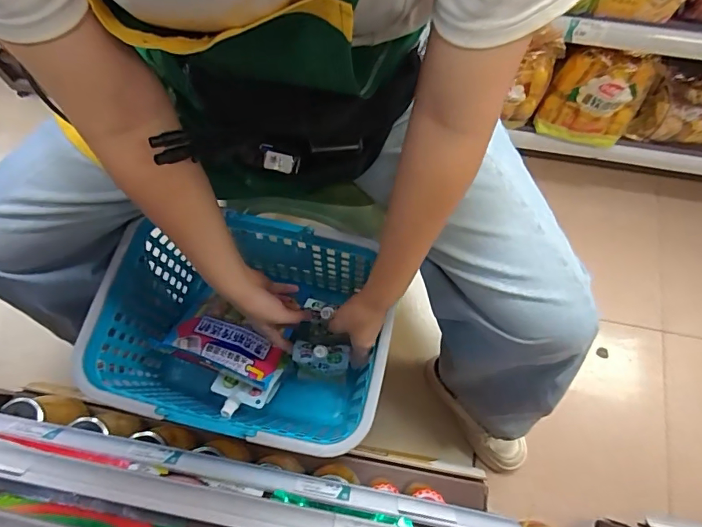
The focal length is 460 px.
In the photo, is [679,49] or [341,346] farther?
[679,49]

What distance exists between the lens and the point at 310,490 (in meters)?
0.568

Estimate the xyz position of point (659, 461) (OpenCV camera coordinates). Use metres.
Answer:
(0.625, 0.400, 0.921)

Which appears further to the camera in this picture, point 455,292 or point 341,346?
point 341,346

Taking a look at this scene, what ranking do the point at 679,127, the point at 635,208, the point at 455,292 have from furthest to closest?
the point at 635,208
the point at 679,127
the point at 455,292

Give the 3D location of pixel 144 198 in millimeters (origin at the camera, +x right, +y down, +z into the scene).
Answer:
(-193, -61, 427)

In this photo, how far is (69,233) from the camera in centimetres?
56.9

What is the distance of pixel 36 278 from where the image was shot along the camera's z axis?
611mm

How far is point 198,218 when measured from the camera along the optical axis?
46.7 centimetres

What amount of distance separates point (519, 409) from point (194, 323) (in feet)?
1.649

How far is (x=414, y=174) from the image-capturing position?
40.3cm

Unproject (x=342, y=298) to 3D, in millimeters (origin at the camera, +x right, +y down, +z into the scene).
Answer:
(-15, 60, 798)

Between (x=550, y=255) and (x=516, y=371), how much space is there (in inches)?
8.18

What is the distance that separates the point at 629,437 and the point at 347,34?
1045 mm

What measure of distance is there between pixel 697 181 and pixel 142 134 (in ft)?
3.721

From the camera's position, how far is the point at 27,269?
58.7 cm

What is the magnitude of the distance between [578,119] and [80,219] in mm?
948

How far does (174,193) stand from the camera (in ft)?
1.434

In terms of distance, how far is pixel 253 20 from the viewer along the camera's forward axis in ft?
1.018

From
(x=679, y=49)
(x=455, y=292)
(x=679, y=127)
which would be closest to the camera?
(x=455, y=292)

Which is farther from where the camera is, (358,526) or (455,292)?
(455,292)

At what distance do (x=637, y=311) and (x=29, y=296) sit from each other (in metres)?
1.198

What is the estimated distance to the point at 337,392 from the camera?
752 millimetres
